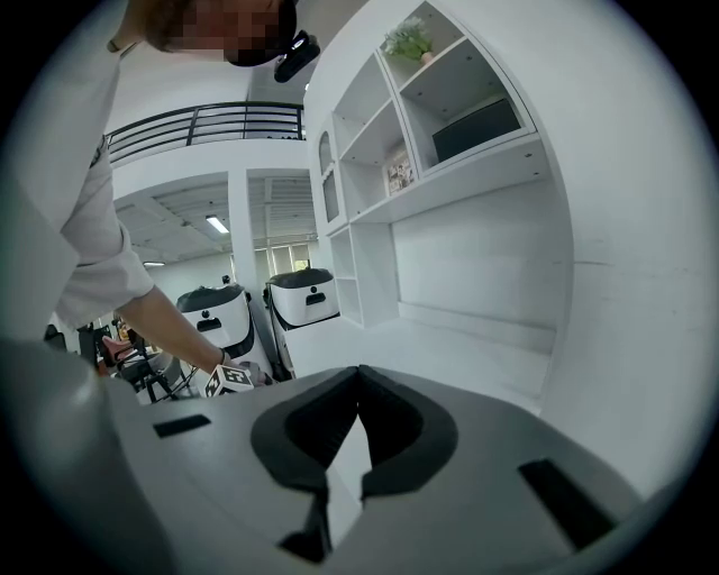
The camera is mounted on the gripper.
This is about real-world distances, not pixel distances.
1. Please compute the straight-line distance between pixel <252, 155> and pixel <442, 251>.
219.9cm
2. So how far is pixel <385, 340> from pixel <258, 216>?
373.7cm
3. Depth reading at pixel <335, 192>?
76.6cm
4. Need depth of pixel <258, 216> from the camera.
312.9cm
